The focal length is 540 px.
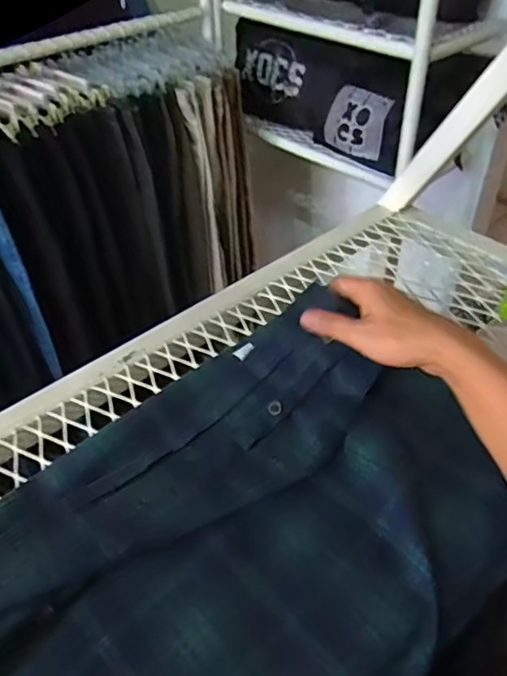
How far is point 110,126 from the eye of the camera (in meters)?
1.099

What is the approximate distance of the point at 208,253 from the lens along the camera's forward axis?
4.852 feet

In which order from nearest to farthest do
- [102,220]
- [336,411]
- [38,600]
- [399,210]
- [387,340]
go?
1. [38,600]
2. [387,340]
3. [336,411]
4. [399,210]
5. [102,220]

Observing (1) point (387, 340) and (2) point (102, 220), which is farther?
(2) point (102, 220)

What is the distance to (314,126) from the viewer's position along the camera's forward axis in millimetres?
1365

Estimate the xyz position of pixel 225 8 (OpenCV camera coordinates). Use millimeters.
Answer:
(-68, -804, 1324)

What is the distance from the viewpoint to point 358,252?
2.392 feet

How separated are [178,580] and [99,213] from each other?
3.009 ft

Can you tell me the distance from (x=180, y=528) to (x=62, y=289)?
0.908 meters

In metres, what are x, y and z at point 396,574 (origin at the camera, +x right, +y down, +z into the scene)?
(0.106, 0.175, 0.403)

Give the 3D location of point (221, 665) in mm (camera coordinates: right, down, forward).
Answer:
(-22, 222, 368)

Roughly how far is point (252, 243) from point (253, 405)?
1170 mm

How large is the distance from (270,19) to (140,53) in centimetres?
31.5

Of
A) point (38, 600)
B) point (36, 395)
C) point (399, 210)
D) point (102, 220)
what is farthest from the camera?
point (102, 220)

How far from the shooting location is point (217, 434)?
0.478 m

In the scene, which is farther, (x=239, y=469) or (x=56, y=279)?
(x=56, y=279)

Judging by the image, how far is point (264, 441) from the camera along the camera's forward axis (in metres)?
0.475

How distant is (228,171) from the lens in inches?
54.20

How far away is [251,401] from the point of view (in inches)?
19.62

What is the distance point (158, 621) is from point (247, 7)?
53.15 inches

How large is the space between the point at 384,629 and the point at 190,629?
0.137m

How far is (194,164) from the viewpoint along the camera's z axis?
1296 mm

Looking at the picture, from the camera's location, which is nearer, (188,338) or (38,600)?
(38,600)
